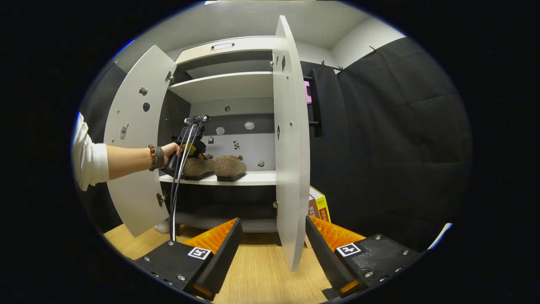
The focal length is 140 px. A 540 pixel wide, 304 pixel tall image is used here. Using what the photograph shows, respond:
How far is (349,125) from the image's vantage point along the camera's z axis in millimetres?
892

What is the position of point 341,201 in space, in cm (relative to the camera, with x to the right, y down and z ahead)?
(53.8, 39.7, 86.5)

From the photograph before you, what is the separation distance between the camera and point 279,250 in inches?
16.45

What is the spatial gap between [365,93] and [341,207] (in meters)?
1.008

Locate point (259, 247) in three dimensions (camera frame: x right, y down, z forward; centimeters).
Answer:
(-4.4, 43.9, 43.9)

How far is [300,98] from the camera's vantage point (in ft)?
0.539

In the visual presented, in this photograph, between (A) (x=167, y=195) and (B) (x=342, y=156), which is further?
(B) (x=342, y=156)

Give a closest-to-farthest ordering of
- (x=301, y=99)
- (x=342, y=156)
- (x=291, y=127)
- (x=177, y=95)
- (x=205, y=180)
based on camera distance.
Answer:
(x=301, y=99)
(x=291, y=127)
(x=205, y=180)
(x=177, y=95)
(x=342, y=156)

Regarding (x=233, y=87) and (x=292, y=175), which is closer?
(x=292, y=175)

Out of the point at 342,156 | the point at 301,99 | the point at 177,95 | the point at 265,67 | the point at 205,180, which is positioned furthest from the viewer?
the point at 342,156

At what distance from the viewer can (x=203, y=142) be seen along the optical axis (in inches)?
27.28

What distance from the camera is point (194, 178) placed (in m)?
0.413

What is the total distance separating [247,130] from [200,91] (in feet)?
1.160

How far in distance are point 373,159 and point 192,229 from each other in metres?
1.175

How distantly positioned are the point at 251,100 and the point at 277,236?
2.679ft

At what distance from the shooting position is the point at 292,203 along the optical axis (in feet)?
0.666

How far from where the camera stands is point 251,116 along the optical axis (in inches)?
27.84

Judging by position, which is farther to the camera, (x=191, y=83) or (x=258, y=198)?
(x=258, y=198)

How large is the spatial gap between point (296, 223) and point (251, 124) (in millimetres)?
632

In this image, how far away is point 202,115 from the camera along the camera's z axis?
682mm

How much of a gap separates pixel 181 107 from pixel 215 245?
29.56 inches

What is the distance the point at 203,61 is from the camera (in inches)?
17.58

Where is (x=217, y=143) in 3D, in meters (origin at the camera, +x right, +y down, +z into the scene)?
(-0.291, -0.073, 0.700)
